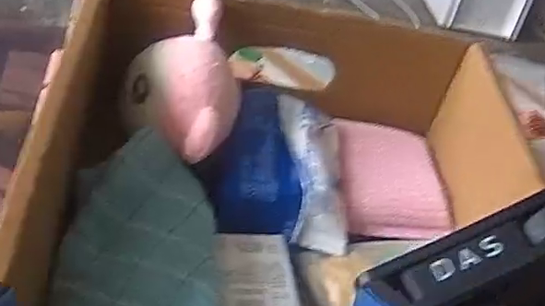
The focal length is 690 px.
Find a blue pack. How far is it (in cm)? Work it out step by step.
Pixel: (258, 170)
Edge pixels: (201, 181), (293, 155)
Size in pixels = sqrt((293 - 201)^2 + (181 - 155)^2) = 96 px
Physical size ≈ 6.5 cm
Depth = focal length * physical size / size in pixels = 690 * 6.5 / 96 = 46.7 cm
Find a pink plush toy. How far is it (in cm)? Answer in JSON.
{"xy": [194, 96], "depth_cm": 44.0}
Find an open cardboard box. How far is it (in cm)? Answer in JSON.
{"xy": [32, 188], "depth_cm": 31.1}
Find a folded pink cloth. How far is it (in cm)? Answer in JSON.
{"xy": [392, 183], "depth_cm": 48.0}
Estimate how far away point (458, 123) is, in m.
0.49
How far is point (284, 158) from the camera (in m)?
0.46
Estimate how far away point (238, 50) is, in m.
0.51
